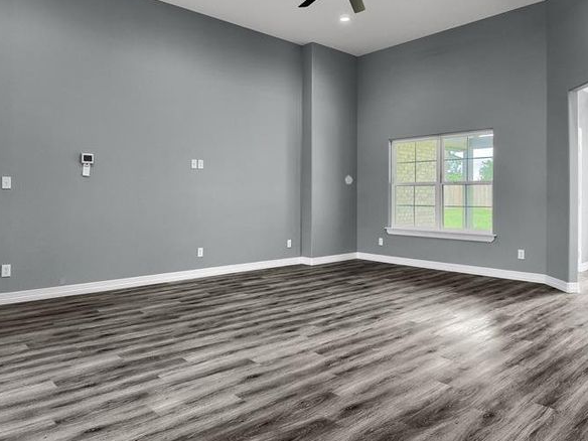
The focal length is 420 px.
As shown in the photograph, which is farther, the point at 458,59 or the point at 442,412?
the point at 458,59

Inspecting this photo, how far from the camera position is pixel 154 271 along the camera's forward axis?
5367 mm

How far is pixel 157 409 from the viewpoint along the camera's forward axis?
2.29m

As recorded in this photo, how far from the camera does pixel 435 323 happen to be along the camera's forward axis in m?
3.75

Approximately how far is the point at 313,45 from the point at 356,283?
391 centimetres

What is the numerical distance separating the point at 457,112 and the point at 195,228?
419cm

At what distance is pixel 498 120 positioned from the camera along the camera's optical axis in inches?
226

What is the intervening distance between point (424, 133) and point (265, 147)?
254 centimetres

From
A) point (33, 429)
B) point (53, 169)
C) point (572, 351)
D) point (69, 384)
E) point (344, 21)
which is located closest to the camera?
point (33, 429)

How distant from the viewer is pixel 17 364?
2.89 meters

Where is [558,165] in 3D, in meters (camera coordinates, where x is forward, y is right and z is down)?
(5.08, 3.26, -0.68)

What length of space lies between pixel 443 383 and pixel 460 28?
212 inches

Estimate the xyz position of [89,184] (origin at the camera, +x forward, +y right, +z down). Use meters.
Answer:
(4.85, -2.33, -0.42)

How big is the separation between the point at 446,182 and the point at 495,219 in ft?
3.29

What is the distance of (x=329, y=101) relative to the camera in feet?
23.2

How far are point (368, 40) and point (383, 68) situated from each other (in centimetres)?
65

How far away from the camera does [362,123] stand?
7.46 meters

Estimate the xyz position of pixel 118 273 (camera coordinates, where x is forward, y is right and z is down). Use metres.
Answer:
(5.10, -2.08, 0.61)

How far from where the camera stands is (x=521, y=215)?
558cm

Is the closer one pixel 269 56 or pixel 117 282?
pixel 117 282

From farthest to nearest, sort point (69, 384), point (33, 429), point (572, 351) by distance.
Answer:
1. point (572, 351)
2. point (69, 384)
3. point (33, 429)

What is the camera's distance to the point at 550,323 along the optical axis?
3772mm

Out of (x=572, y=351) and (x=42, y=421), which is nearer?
(x=42, y=421)
